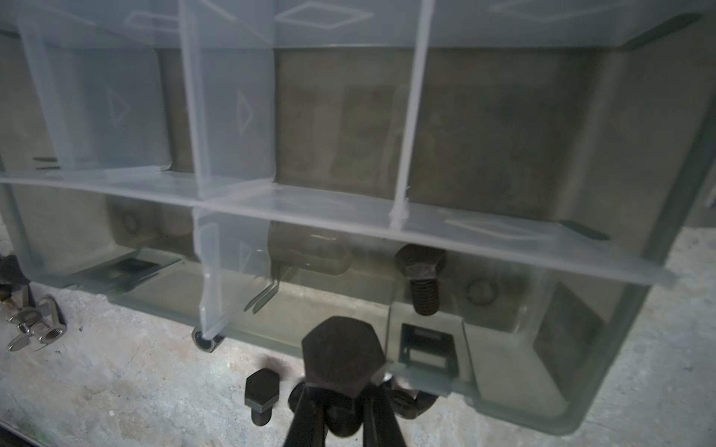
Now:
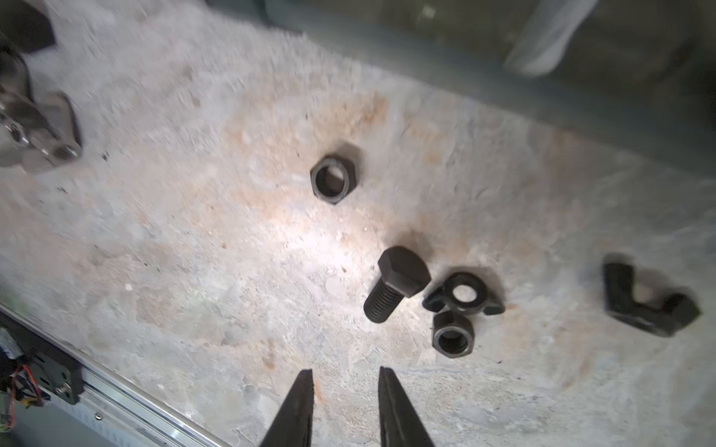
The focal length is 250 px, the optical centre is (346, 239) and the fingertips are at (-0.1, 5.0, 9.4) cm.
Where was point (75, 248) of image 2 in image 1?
[72, 389]
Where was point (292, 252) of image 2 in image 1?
[205, 378]
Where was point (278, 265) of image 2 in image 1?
[199, 387]
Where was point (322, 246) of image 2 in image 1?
[221, 372]
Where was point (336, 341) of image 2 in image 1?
[253, 437]
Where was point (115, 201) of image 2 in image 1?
[91, 355]
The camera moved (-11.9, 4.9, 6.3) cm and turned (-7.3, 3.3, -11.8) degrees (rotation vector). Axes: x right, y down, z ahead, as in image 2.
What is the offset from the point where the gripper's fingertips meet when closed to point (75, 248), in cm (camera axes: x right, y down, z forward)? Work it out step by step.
Match in image 1: (72, 389)
Lens distortion: small, but non-square pixels can throw off triangulation
Depth by eye ≈ 21.7 cm
Right of the camera ≈ -23.5 cm
Down from the camera ≈ 0.6 cm
From the fingertips = (right, down, depth) − fingertips = (-23.5, 0.6, 21.7) − (-0.1, 5.0, 9.4) = (-23.4, -4.4, 12.3) cm
Between the fingers? no
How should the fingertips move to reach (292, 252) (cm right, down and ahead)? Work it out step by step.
Match in image 1: (205, 378)
Lens distortion: small
With the camera's turn undone = (205, 378) rotated by (7.3, -3.3, 11.8) degrees = (171, 311)
Parallax in x = 171 − 292 = -121 px
Pixels from centre = 171 − 346 = -175 px
Depth = (focal length × move right − pixels from centre × move ahead) / parallax = (250 × (-11.9) − (-175) × 6.3) / (-121) = (-2975 − (-1102.5)) / (-121) = -1872.5 / (-121) = 15.5 cm
Right of the camera = (x − centre x) × depth / focal length = (292 − 346) × 15.5 / 250 = -3.3 cm
Down from the camera = (y − centre y) × depth / focal length = (252 − 239) × 15.5 / 250 = 0.8 cm
From the fingertips = (right, down, depth) − fingertips = (-3.3, 0.8, 15.5) − (-0.1, 5.0, 9.4) = (-3.2, -4.2, 6.1) cm
Between the fingers? no
